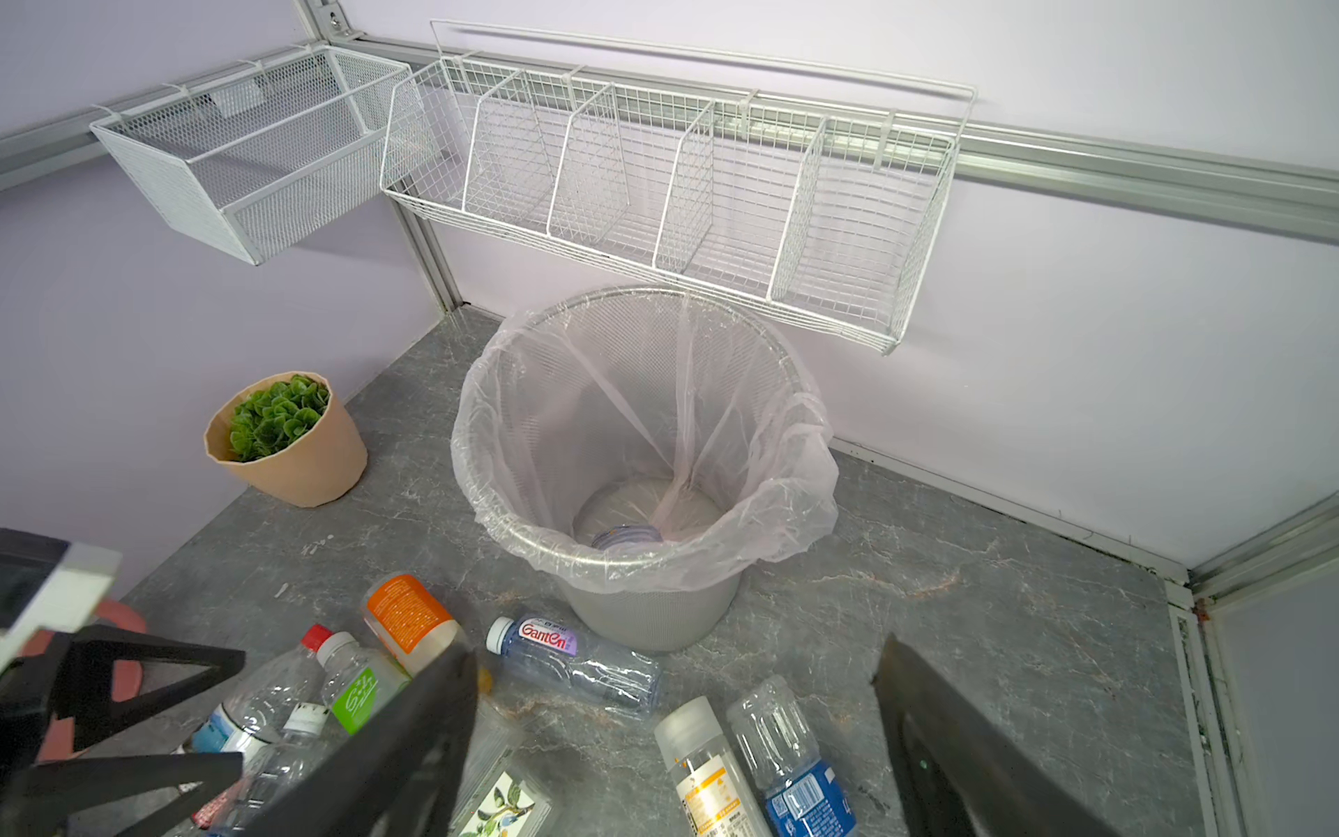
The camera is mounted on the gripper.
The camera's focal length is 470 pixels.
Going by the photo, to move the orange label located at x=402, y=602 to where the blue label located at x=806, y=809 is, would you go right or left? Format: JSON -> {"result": "right"}
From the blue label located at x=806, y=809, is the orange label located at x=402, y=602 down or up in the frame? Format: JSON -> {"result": "up"}
